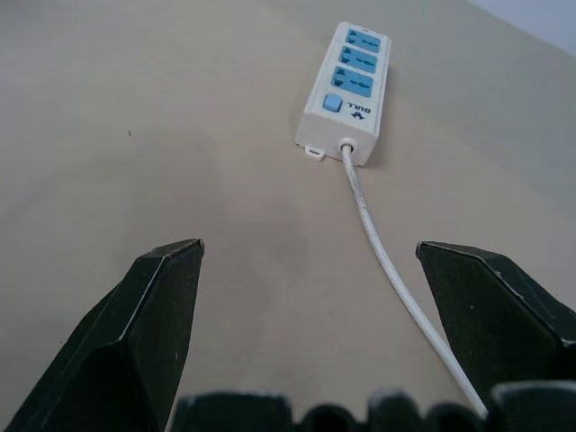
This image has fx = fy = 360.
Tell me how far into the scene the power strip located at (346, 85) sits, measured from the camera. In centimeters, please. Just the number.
27.5

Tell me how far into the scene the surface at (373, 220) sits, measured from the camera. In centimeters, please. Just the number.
25.3

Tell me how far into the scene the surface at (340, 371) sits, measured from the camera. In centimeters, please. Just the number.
19.1

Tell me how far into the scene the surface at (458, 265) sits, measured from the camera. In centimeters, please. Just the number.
8.3

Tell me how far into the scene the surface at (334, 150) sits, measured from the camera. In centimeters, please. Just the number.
26.8

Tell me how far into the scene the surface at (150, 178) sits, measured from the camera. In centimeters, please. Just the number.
23.1

